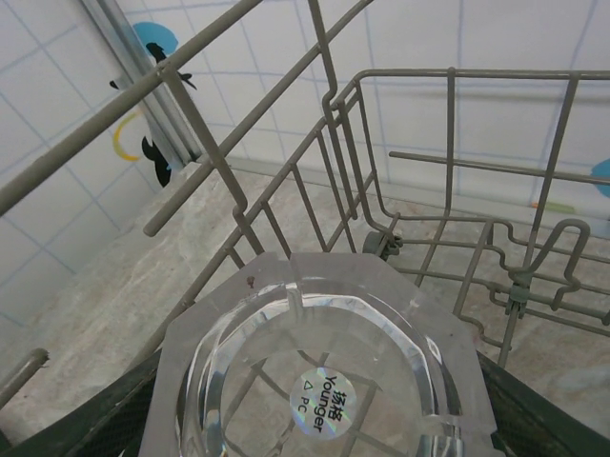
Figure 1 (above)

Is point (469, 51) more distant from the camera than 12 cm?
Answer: Yes
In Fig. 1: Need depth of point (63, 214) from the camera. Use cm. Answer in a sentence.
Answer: The distance from the camera to point (63, 214) is 47.7 cm.
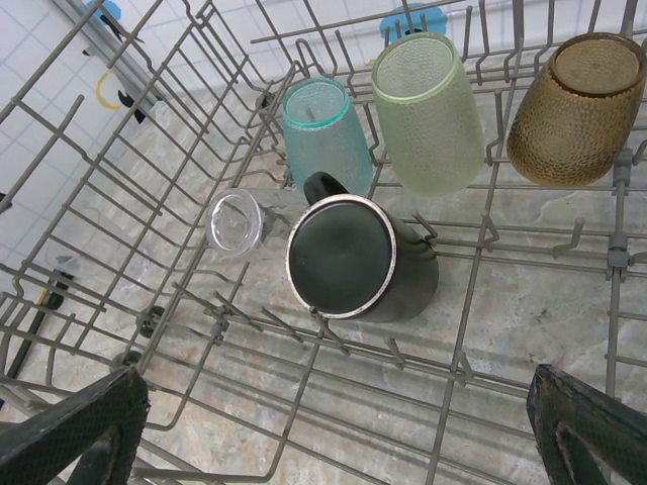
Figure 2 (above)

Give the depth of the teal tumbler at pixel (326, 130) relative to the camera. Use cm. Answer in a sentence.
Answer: The teal tumbler at pixel (326, 130) is at a depth of 30.0 cm.
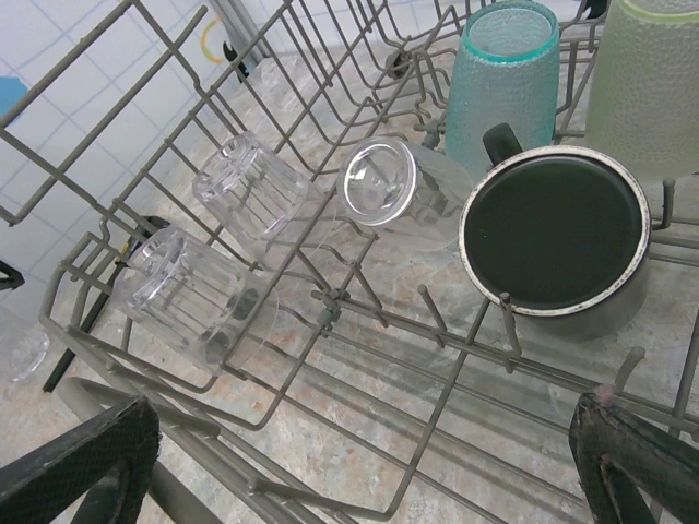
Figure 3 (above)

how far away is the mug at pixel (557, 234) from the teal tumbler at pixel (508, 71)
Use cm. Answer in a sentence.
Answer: The vector from the teal tumbler at pixel (508, 71) to the mug at pixel (557, 234) has a length of 10.9 cm.
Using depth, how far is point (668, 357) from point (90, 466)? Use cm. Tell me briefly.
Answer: Straight-line distance, point (668, 357) to point (90, 466): 28.7 cm.
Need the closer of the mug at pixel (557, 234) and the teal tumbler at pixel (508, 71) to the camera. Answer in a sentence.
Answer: Between the mug at pixel (557, 234) and the teal tumbler at pixel (508, 71), the one more in the foreground is the mug.
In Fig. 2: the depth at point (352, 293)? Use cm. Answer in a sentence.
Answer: The photo places point (352, 293) at a depth of 23.9 cm.
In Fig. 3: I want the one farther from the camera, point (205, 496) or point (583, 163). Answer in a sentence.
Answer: Seen from the camera, of point (205, 496) and point (583, 163) the further one is point (205, 496).
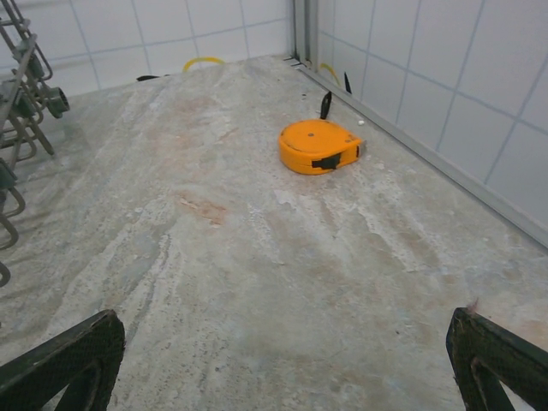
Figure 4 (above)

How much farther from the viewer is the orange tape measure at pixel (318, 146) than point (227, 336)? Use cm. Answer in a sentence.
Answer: The distance from the camera to the orange tape measure at pixel (318, 146) exceeds that to point (227, 336) by 9.2 cm.
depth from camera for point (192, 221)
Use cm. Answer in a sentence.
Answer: The depth of point (192, 221) is 24.2 cm.
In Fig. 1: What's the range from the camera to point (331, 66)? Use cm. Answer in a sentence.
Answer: Along the camera's viewing axis, point (331, 66) is 19.2 cm out.
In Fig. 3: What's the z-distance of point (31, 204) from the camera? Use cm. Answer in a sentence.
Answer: The camera is separated from point (31, 204) by 25.2 cm.
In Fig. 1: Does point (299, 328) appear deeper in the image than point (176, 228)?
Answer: No
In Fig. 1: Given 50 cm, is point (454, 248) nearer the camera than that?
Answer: Yes
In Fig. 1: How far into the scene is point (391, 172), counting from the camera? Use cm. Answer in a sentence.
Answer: The photo places point (391, 172) at a depth of 42.8 cm.
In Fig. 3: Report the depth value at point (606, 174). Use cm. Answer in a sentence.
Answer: Along the camera's viewing axis, point (606, 174) is 18.0 cm out.
